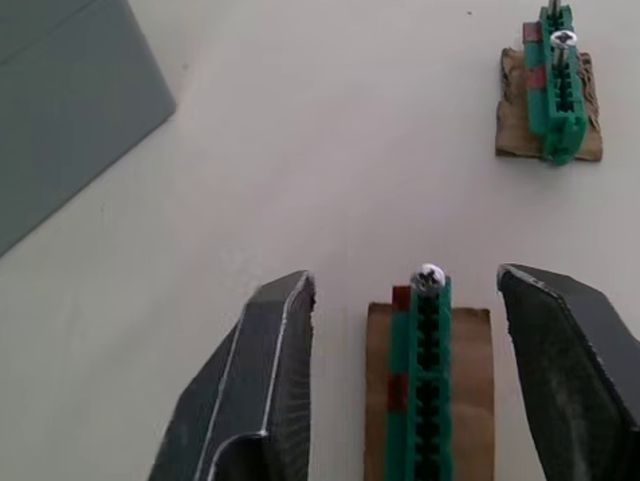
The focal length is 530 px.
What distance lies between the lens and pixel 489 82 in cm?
16.5

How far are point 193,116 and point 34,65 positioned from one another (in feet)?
0.170

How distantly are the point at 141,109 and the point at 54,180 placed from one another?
0.105ft

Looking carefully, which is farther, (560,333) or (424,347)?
(424,347)

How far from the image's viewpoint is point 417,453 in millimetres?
95

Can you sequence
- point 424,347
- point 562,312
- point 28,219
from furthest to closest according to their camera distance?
point 28,219 → point 424,347 → point 562,312

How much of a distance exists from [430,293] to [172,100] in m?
0.105

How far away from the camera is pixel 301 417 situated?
79mm

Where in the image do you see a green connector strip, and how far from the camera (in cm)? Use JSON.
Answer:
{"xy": [427, 391], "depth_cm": 10.2}

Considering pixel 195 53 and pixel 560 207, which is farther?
pixel 195 53

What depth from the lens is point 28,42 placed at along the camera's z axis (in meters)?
0.125

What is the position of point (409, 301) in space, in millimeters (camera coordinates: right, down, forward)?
(19, 13, 112)

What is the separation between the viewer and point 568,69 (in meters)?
0.135

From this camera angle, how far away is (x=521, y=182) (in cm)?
14.2

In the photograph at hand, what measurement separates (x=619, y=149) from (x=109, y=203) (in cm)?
14.8

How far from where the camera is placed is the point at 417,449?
9.6 cm

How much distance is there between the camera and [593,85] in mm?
151

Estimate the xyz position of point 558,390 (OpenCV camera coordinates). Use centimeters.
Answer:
(3.4, 2.1, 7.2)
